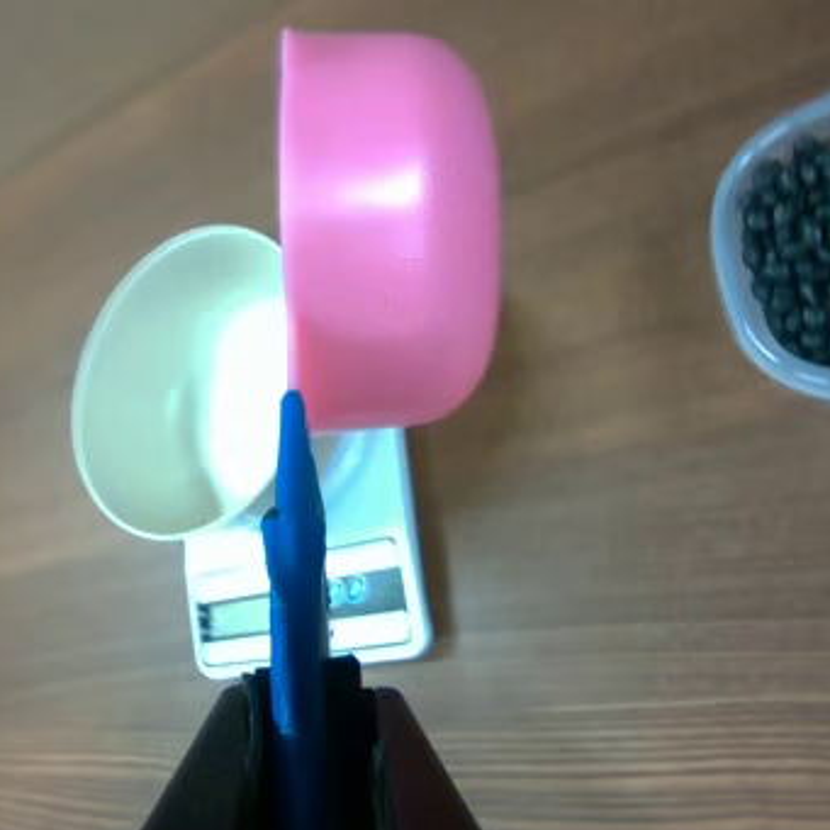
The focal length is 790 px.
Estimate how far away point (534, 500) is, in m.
0.396
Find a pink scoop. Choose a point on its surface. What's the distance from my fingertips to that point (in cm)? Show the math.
Where the fingertips would meet: at (316, 726), depth ≈ 9.5 cm
Pink scoop: at (388, 159), depth ≈ 11.4 cm
Ahead = object depth − fingertip depth = 11.4 − 9.5 = 1.9 cm
Right of the fingertips ≈ 1.0 cm
Down from the fingertips ≈ -7.5 cm
Straight-line distance = √(ahead² + right² + down²) = √(1.9² + 1.0² + (-7.5)²) = 7.8 cm
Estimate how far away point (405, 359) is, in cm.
12.0
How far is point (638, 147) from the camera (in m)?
0.405
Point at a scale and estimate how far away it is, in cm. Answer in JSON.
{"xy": [378, 604], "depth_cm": 41.1}
